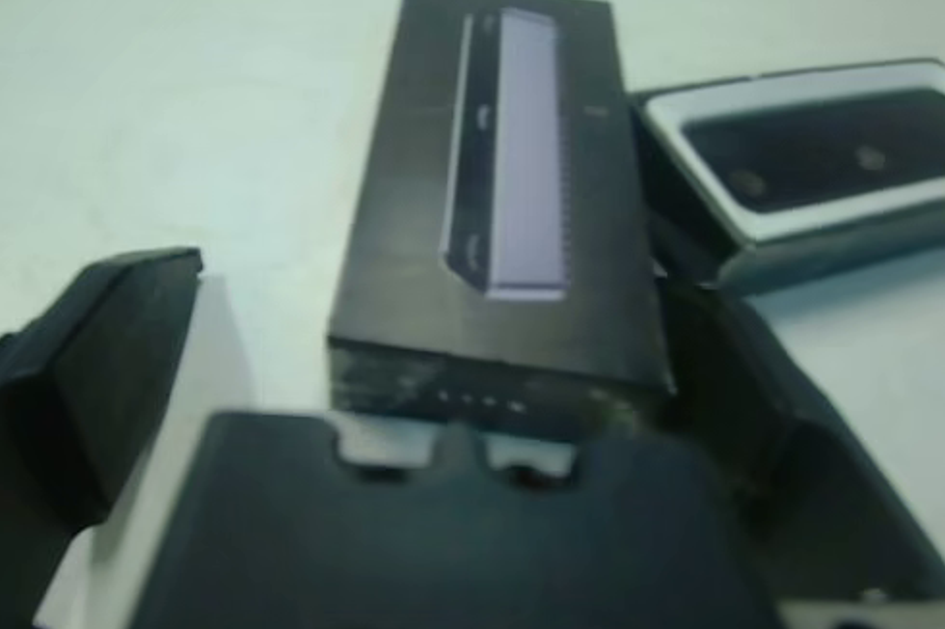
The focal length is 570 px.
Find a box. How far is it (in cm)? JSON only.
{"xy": [496, 307], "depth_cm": 9.0}
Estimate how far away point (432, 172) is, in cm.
10.6
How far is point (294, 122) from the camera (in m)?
0.147
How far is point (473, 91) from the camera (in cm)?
12.0
